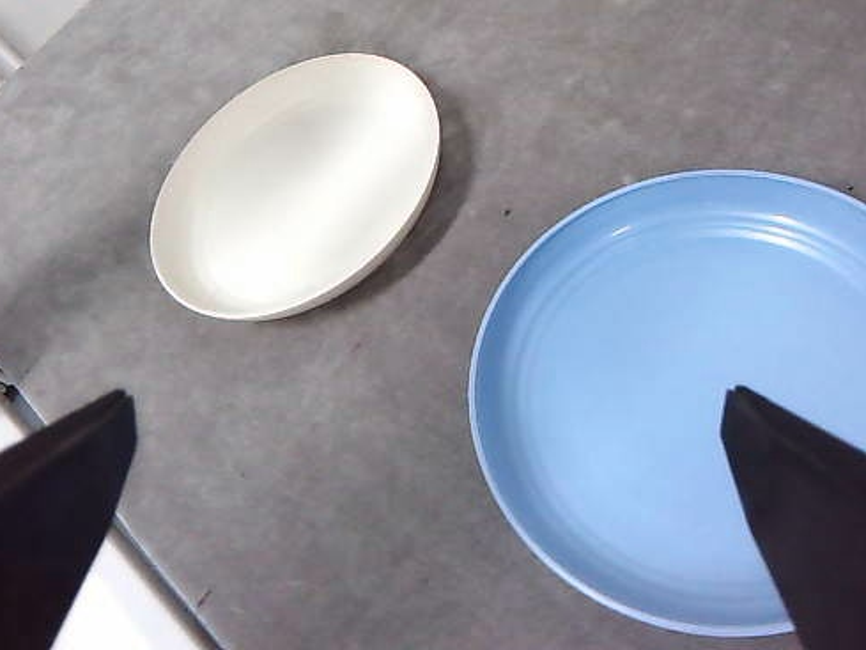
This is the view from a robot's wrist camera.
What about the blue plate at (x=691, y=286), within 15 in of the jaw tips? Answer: yes
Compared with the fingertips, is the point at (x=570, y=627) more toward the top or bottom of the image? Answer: bottom
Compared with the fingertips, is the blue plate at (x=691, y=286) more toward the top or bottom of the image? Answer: top
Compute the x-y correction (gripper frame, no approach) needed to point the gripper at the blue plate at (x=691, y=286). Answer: right by 4.7 in, down by 3.4 in
